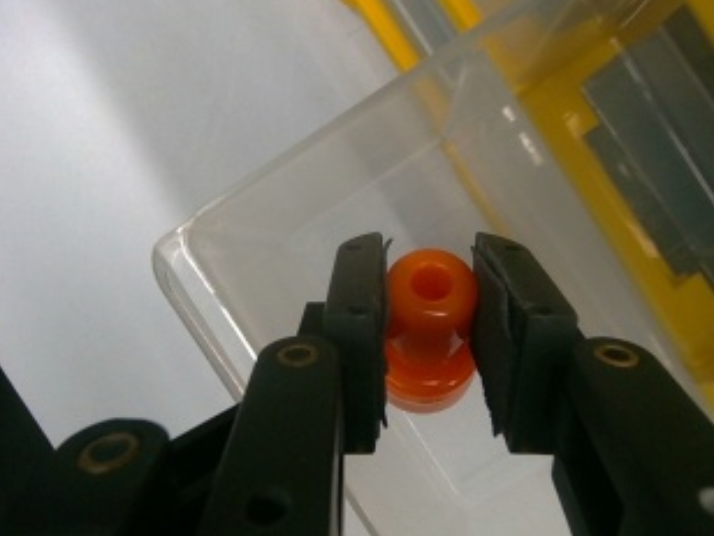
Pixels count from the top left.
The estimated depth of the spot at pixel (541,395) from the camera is 0.08m.
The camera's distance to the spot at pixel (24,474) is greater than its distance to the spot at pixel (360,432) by 0.28m.
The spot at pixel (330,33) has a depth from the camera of 0.29m.
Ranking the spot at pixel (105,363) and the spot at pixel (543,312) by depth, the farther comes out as the spot at pixel (105,363).
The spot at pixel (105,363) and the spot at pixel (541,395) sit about 0.29m from each other.
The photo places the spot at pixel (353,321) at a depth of 0.08m.
